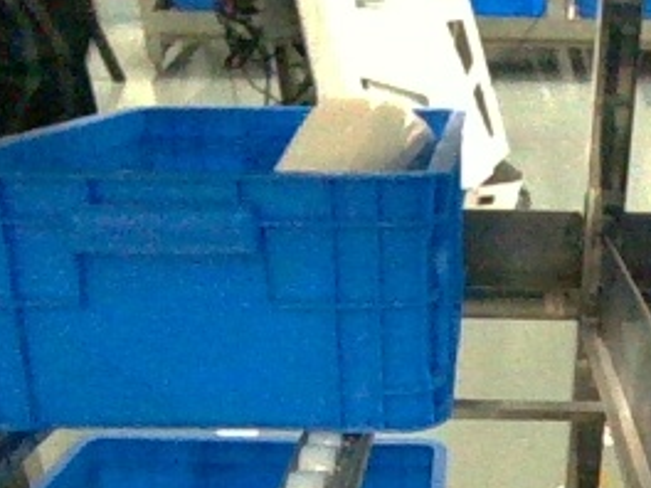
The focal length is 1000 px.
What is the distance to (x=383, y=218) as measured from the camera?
571mm

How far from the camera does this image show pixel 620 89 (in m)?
0.921

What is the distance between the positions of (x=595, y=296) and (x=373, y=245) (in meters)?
0.426

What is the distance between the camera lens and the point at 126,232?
0.597 m

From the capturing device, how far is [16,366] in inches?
24.65

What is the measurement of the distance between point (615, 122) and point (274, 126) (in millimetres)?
324

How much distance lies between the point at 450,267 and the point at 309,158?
0.256m

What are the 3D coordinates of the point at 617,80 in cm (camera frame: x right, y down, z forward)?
(27.0, -15.4, 91.9)

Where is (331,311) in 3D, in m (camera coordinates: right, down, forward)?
(0.005, 0.040, 0.592)

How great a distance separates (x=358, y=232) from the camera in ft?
1.888

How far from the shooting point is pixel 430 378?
0.598 metres

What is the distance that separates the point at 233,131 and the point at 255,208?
0.445m

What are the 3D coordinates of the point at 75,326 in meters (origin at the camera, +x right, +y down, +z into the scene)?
(-0.142, 0.050, 0.621)

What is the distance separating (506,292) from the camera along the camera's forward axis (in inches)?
39.54

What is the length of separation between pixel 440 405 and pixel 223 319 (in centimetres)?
14.5

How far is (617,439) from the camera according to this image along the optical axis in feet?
2.306

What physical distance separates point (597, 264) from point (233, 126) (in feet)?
1.236

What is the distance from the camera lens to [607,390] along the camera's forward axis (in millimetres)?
752
